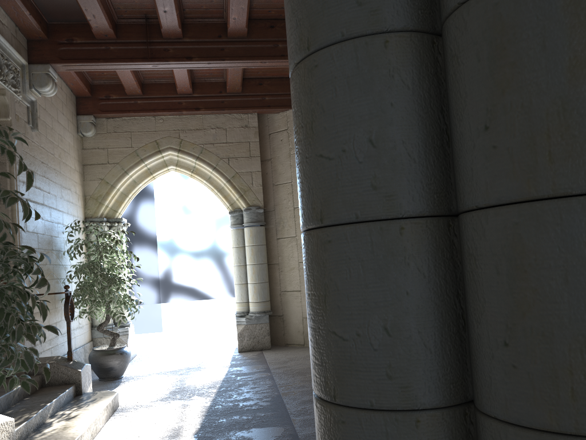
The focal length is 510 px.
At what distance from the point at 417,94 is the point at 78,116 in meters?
6.06

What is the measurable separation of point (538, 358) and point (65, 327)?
518 cm

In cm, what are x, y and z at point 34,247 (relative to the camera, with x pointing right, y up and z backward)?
(-220, -3, -431)

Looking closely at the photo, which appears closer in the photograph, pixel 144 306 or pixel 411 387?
pixel 411 387

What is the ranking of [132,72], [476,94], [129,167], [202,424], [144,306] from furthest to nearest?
[144,306], [129,167], [132,72], [202,424], [476,94]

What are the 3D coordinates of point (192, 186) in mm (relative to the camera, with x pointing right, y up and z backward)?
(-1595, 907, -8052)

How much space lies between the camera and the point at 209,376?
4.87 metres

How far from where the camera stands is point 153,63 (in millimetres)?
4624

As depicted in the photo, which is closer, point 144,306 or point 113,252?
point 113,252

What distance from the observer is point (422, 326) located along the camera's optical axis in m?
0.61

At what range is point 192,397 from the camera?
13.5 feet

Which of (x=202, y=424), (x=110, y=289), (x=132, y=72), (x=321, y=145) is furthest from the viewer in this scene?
(x=132, y=72)

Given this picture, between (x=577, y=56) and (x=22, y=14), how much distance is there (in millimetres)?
4606

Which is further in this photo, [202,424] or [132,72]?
[132,72]

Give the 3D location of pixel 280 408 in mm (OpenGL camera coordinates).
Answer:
(-87, -1171, -3598)

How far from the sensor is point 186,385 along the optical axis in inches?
179

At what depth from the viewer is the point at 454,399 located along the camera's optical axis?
2.02ft

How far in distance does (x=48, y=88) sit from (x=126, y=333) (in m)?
2.92

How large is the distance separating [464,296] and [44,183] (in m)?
4.80

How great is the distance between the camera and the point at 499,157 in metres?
0.53

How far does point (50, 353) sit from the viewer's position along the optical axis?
452 cm

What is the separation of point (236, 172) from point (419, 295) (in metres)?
5.81

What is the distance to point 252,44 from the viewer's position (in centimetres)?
473
